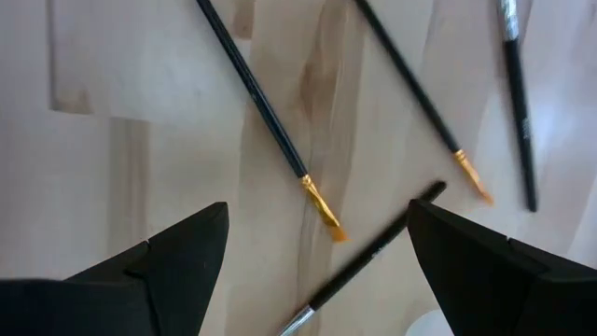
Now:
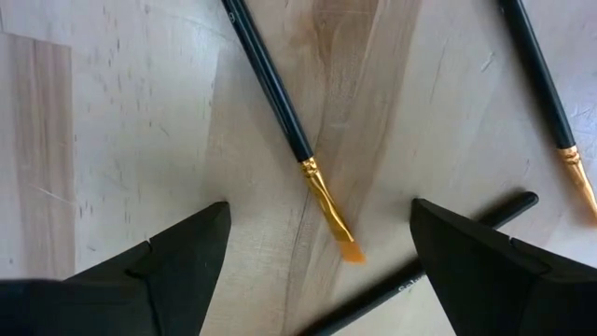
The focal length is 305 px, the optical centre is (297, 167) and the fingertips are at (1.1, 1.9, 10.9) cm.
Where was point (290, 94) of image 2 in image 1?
[290, 137]
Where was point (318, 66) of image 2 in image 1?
[305, 119]
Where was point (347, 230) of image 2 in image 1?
[335, 219]
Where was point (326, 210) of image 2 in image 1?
[320, 208]
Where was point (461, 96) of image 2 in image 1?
[391, 128]
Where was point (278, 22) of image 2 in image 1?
[279, 96]
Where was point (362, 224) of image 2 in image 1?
[344, 214]
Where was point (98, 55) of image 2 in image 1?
[168, 124]
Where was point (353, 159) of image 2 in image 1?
[333, 172]
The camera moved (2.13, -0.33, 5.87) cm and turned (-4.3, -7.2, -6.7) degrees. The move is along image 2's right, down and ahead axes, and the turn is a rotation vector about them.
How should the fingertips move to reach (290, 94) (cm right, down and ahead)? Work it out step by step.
In image 1: (290, 137)
Lens distortion: small
Corrected for the turn = (290, 137) rotated by (4.3, 7.2, 6.7) degrees = (333, 115)
Disparity in x = 333 - 290 = 43 px
Pixels from centre = 333 - 297 = 36 px
Depth = (focal length * move right - pixels from centre * move ahead) / disparity = (305 * 2.13 - 36 * 5.87) / 43 = (649.65 - 211.32) / 43 = 438.33 / 43 = 10.2 cm
Right of the camera = (x - centre x) * depth / focal length = (290 - 297) * 10.2 / 305 = -0.2 cm
Down from the camera = (y - centre y) * depth / focal length = (94 - 167) * 10.2 / 305 = -2.4 cm
From the fingertips = (right, down, depth) - fingertips = (-0.2, -2.4, 10.2) - (1.1, 1.9, 10.9) = (-1.3, -4.3, -0.7) cm
Between the fingers? no
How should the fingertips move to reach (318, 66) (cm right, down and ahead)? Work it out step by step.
In image 1: (305, 119)
Lens distortion: small
Corrected for the turn = (305, 119) rotated by (4.3, 7.2, 6.7) degrees = (351, 98)
Disparity in x = 351 - 318 = 33 px
Pixels from centre = 351 - 297 = 54 px
Depth = (focal length * move right - pixels from centre * move ahead) / disparity = (305 * 2.13 - 54 * 5.87) / 33 = (649.65 - 316.98) / 33 = 332.67 / 33 = 10.1 cm
Right of the camera = (x - centre x) * depth / focal length = (318 - 297) * 10.1 / 305 = 0.7 cm
Down from the camera = (y - centre y) * depth / focal length = (66 - 167) * 10.1 / 305 = -3.3 cm
From the fingertips = (right, down, depth) - fingertips = (0.7, -3.3, 10.1) - (1.1, 1.9, 10.9) = (-0.4, -5.2, -0.8) cm
Between the fingers? no
